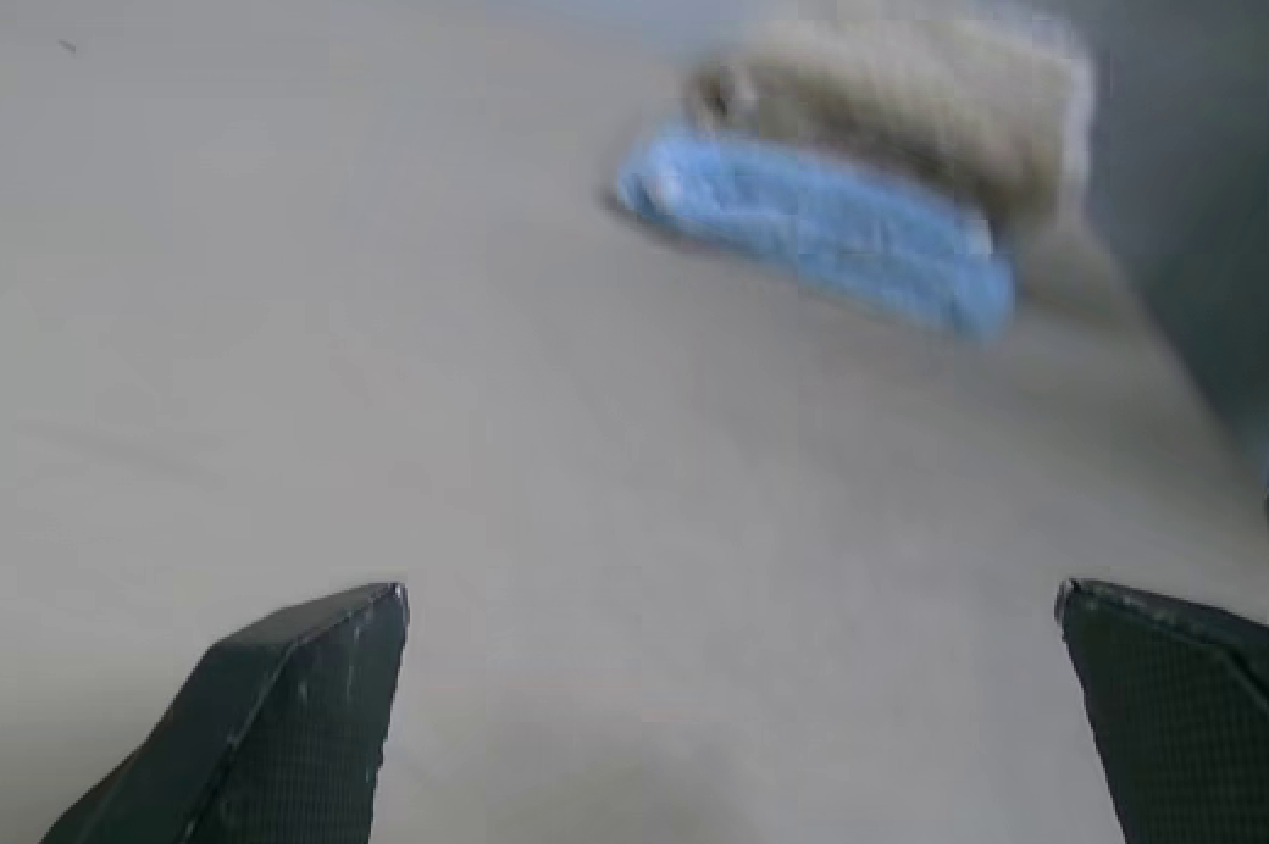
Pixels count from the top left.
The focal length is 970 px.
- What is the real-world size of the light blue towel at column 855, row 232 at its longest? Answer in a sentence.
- The object referred to as the light blue towel at column 855, row 232 is roughly 15.2 cm long.
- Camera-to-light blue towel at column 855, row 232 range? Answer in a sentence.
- Measured from the camera, the light blue towel at column 855, row 232 is 36.7 cm away.
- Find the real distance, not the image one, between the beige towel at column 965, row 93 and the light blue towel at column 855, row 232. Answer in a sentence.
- The direct distance between the beige towel at column 965, row 93 and the light blue towel at column 855, row 232 works out to 6.0 cm.
